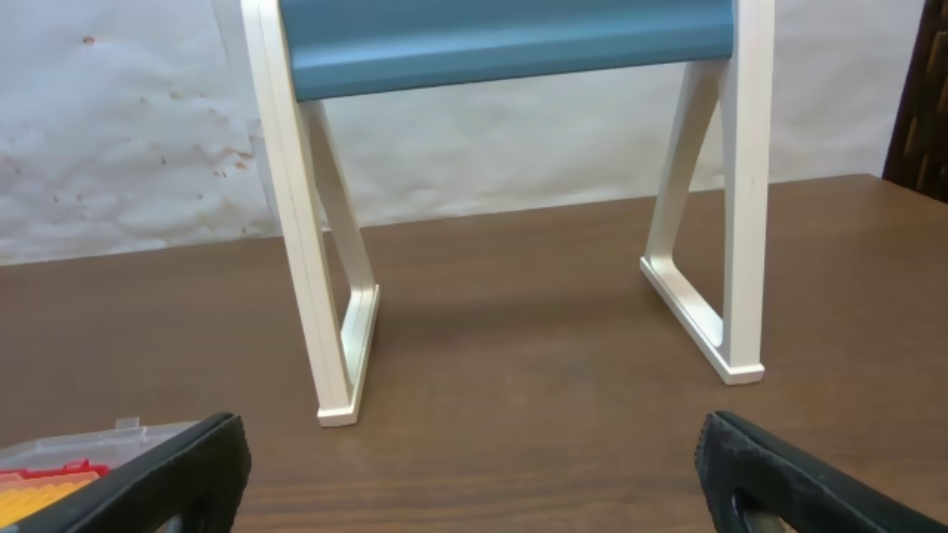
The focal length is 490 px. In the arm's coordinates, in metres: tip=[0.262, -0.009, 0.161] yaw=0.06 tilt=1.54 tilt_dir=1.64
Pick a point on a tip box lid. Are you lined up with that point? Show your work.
Tip box lid: pixel (89, 441)
Spot straight below the gripper: below the picture
Gap right in the picture ≈ -0.292 m
Gap up in the picture ≈ 0.159 m
Picture right, in the arm's axes = (cos(yaw), sin(yaw)) = (cos(0.06), sin(0.06)) = (0.998, 0.060)
Picture up, in the arm's axes = (-sin(yaw), cos(yaw)) = (-0.060, 0.998)
Move = gap right · picture right + gap up · picture up = -0.292 · (0.998, 0.060) + 0.159 · (-0.060, 0.998) = (-0.301, 0.141) m
Target = tip + move = (0.262, -0.009) + (-0.301, 0.141) = (-0.039, 0.132) m
Distance to move = √((-0.301)² + 0.141²) = 0.332 m
Lined up (within 0.02 m)? 0.332 ≥ 0.02, so no
